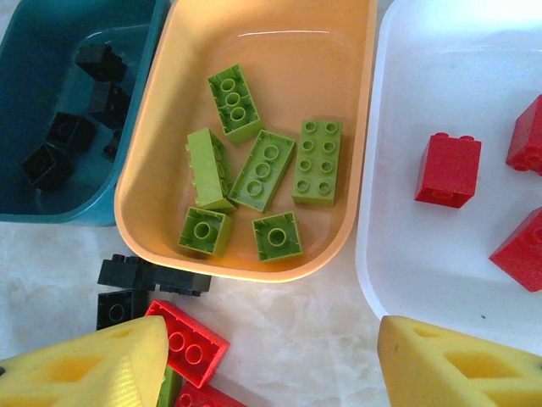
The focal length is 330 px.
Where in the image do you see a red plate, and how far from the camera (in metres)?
[188,342], 0.237 metres

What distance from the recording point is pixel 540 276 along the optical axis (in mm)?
203

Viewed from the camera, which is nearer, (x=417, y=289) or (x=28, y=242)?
(x=417, y=289)

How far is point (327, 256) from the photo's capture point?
187 millimetres

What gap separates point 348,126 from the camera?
10.68 inches

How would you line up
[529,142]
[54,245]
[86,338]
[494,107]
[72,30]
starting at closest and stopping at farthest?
1. [86,338]
2. [529,142]
3. [494,107]
4. [54,245]
5. [72,30]

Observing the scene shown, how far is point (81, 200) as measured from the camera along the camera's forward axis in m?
0.312

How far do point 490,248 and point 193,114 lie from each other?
260mm

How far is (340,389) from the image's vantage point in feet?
0.741

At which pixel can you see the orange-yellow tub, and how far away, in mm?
(296, 51), 303 mm

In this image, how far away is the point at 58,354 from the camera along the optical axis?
70 millimetres

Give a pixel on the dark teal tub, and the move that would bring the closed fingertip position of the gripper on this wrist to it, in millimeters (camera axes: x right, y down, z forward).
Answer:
[34,34], offset (-234, -205, 231)

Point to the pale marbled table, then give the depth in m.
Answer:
(279, 322), 0.247 m

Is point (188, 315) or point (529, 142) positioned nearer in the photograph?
point (529, 142)

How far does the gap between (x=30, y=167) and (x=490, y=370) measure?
0.375 metres

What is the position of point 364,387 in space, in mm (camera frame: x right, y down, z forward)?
(63, 121, 223)

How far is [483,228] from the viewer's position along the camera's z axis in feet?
0.758

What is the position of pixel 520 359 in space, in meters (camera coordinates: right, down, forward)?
(0.050, 0.031, 0.066)

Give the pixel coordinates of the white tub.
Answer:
[406,246]

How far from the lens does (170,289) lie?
0.244 m

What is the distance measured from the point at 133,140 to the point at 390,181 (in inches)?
7.61

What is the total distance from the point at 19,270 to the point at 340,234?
1.004 ft
